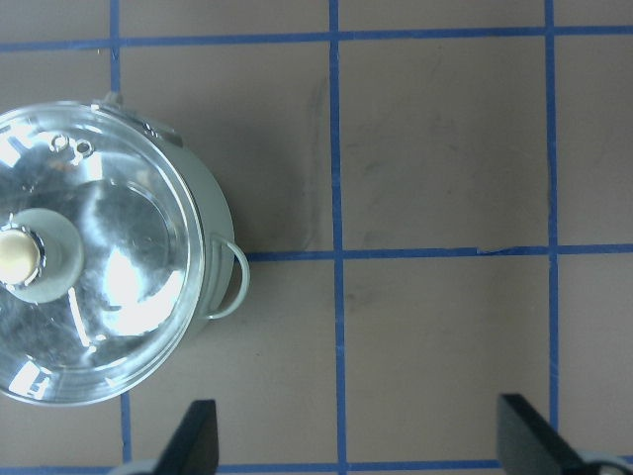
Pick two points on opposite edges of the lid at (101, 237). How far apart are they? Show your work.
Physical size ≈ 23.8 cm
Edge pixels: (101, 107), (101, 399)
Apparent size = 399 - 107 = 292 px
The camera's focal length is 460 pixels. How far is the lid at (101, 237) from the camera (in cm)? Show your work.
Depth = focal length × physical size / apparent size = 460 × 23.8 / 292 = 37.5 cm
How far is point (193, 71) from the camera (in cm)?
49.5
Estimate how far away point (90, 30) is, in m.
0.493
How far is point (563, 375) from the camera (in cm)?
51.3
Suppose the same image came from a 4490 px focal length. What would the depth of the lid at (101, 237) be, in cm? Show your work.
Depth = focal length × physical size / apparent size = 4490 × 23.8 / 292 = 366.0 cm
